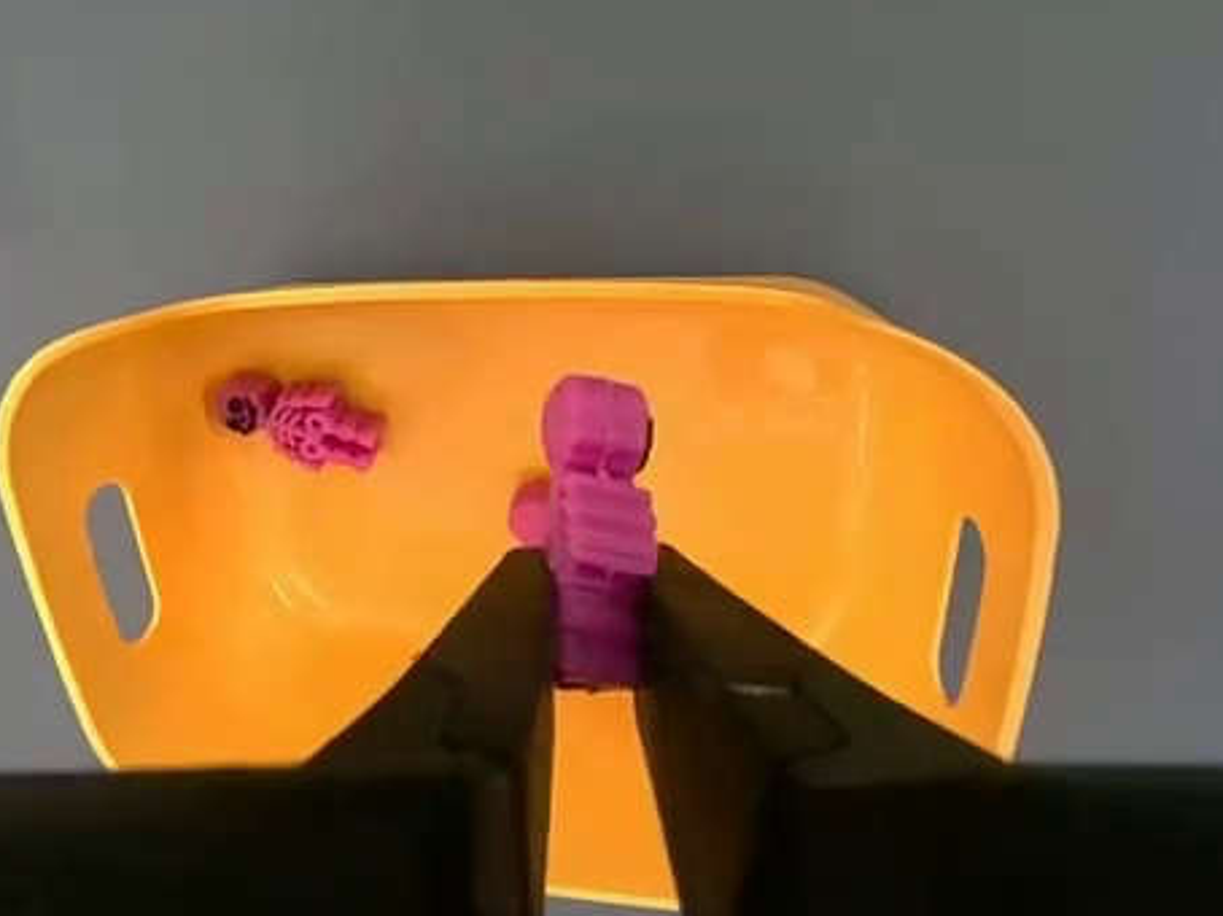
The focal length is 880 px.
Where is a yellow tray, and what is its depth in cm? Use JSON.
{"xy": [844, 443], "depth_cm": 16.4}
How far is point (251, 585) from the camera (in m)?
0.20
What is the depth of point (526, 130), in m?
0.16
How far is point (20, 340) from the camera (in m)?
0.20
